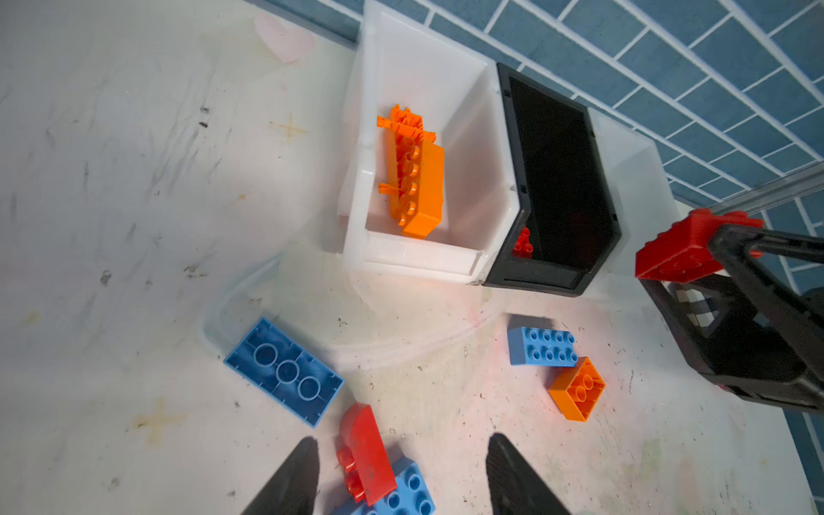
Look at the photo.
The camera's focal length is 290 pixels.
If depth is the z coordinate along the optical axis, pointing away from the lens, is the depth of the orange brick at (x=578, y=390) lower than that of the rounded red brick at (x=363, y=449)?
A: no
B: yes
Answer: A
In a Ken Burns effect going from the orange brick at (x=578, y=390) to the rounded red brick at (x=363, y=449), does the view drift right or left?
A: right
B: left
Answer: B
When shrinking the frame from the left edge only, which survives the crop longest, the rounded red brick at (x=363, y=449) or the orange brick at (x=578, y=390)?
A: the orange brick
B: the rounded red brick
Answer: A
If you cropped rows off the bottom of the photo one at a time, which of the blue brick at (x=541, y=346) or the rounded red brick at (x=363, y=449) would disappear first?
A: the rounded red brick
B: the blue brick
Answer: A
If a cord tied at the lens exactly reached the rounded red brick at (x=363, y=449), would it be too short for the blue brick at (x=541, y=346)?
A: no
B: yes
Answer: B
Suppose the blue brick at (x=541, y=346) gets flicked horizontally so it leaves the picture as soon as possible. Does it go right or left?
A: left
B: right
Answer: B
